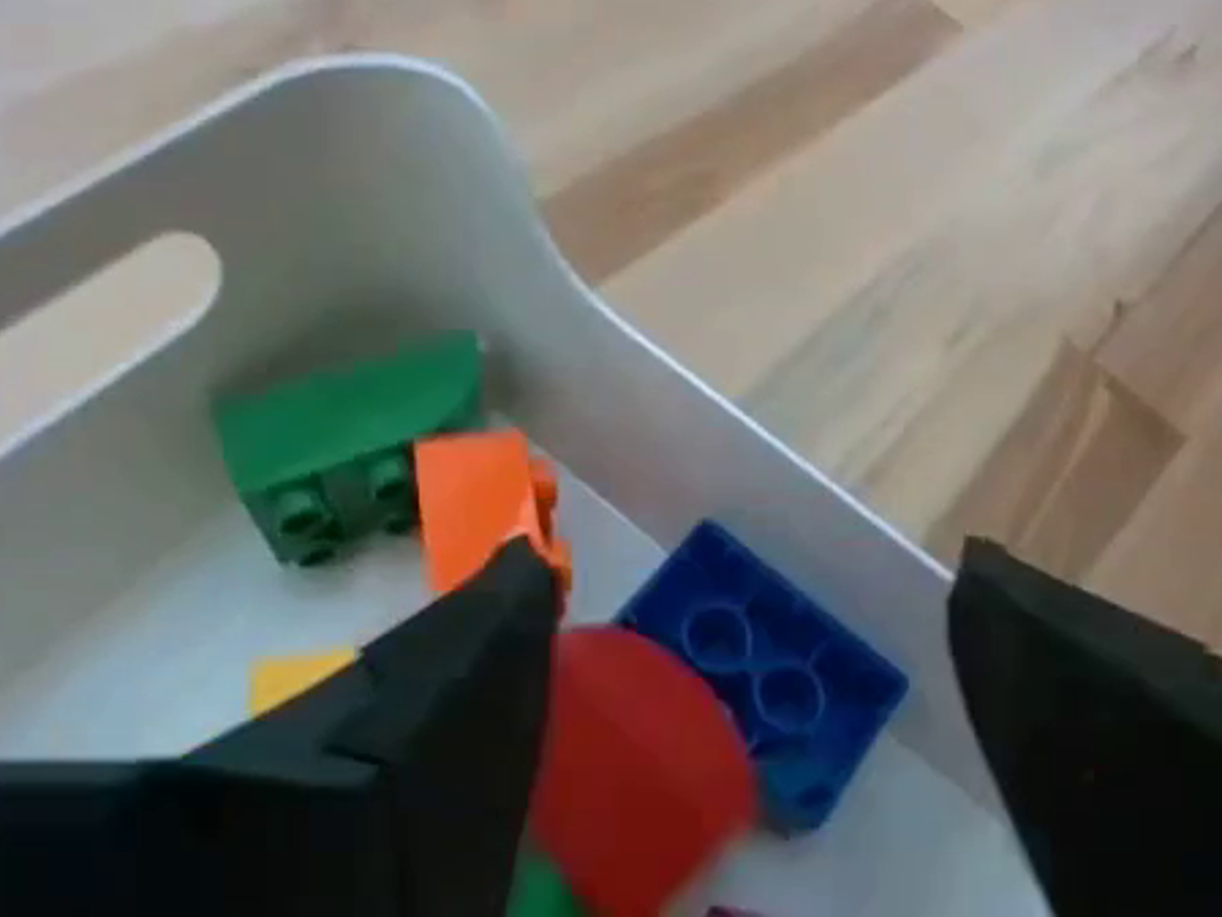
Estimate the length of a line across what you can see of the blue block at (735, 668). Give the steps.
Real size ~ 4.7 cm
Edge pixels: (641, 594), (856, 765)
Apparent size = sqrt((856 - 641)**2 + (765 - 594)**2) = 275 px
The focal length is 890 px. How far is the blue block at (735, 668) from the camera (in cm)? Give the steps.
Distance = focal length * real size / apparent size = 890 * 4.7 / 275 = 15.2 cm
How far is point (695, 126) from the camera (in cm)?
25.2
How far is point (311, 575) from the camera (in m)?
0.171
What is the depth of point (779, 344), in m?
0.221
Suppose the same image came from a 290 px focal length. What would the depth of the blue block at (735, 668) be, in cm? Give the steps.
Distance = focal length * real size / apparent size = 290 * 4.7 / 275 = 5.0 cm
